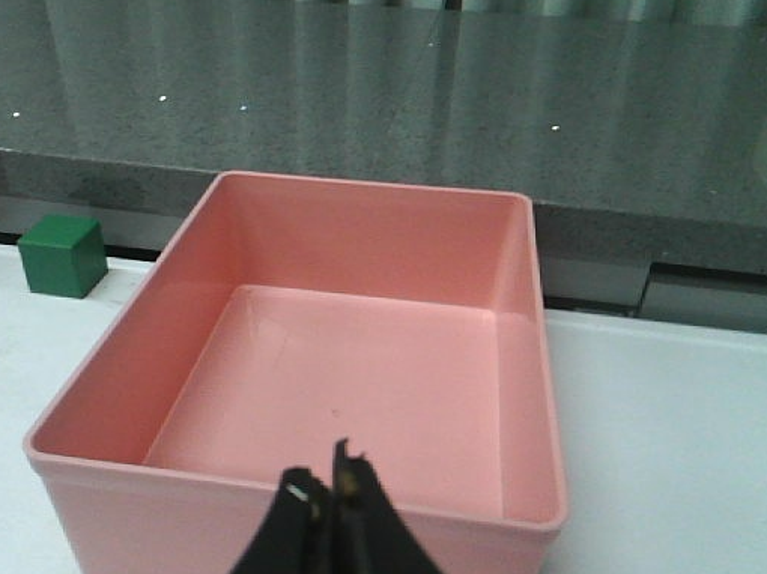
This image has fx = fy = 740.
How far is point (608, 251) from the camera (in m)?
0.570
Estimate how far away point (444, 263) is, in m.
0.580
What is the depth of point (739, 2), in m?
0.967
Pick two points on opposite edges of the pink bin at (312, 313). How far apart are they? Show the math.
Actual span ≈ 23.5 cm
Opposite edges: (78, 371), (554, 416)
Span in pixels = √((554 − 78)² + (416 − 371)²) = 478 px
